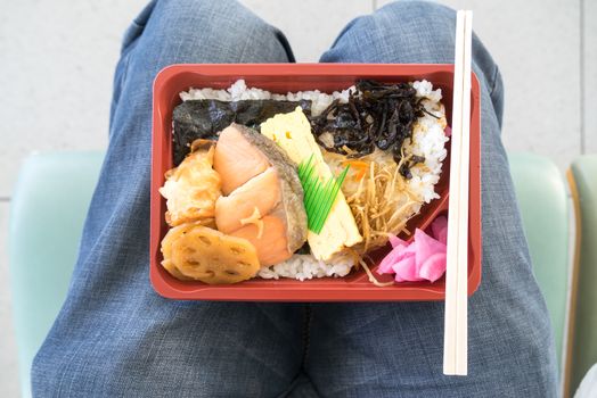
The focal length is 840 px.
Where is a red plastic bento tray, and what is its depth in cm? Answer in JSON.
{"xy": [325, 84], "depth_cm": 50.1}
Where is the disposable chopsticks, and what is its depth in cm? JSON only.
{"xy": [457, 205], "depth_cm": 45.7}
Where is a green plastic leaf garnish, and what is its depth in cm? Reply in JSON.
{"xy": [318, 193], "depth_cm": 48.1}
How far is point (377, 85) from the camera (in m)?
0.489
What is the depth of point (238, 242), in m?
0.467
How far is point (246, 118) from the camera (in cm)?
49.6
